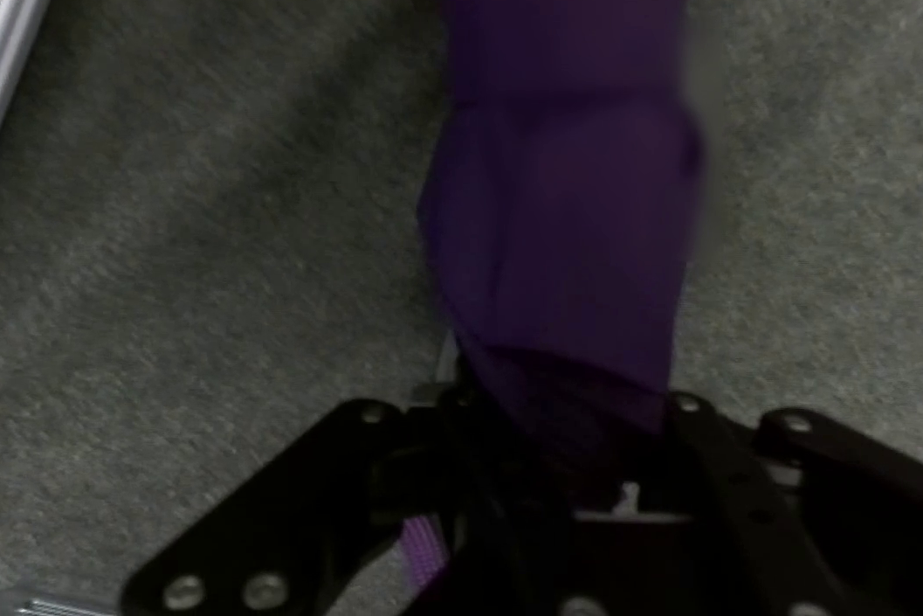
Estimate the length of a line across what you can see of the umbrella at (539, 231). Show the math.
True span ≈ 5.1 cm
Edge pixels: (418, 218), (692, 248)
Span in pixels = √((692 - 418)² + (248 - 218)²) = 276 px
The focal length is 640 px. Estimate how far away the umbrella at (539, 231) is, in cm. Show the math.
Depth = focal length × true span / span in pixels = 640 × 5.1 / 276 = 11.8 cm
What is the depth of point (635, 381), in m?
0.111
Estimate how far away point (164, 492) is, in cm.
17.6
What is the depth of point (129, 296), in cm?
15.9
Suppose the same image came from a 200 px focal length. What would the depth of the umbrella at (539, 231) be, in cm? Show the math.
Depth = focal length × true span / span in pixels = 200 × 5.1 / 276 = 3.7 cm
